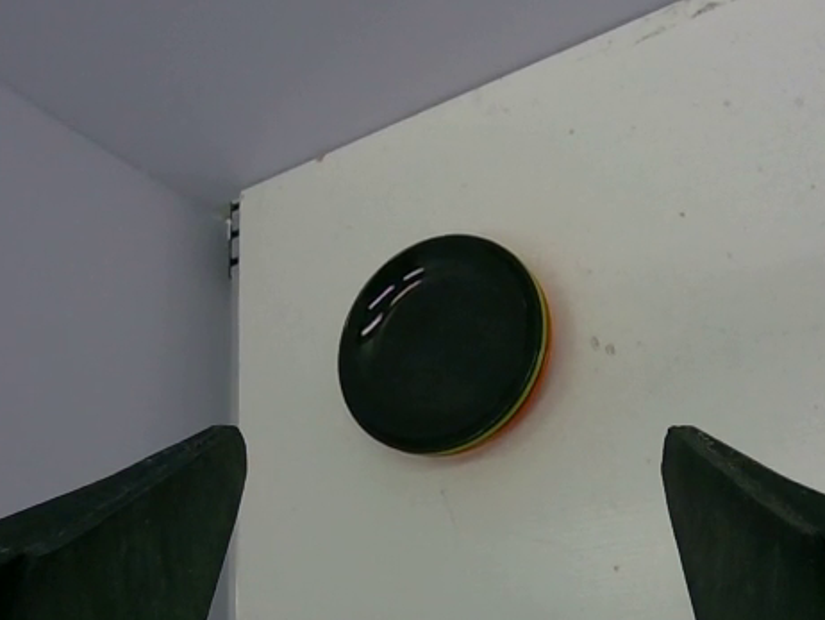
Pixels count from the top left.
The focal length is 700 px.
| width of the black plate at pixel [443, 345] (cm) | 15 |
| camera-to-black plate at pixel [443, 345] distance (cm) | 47 |
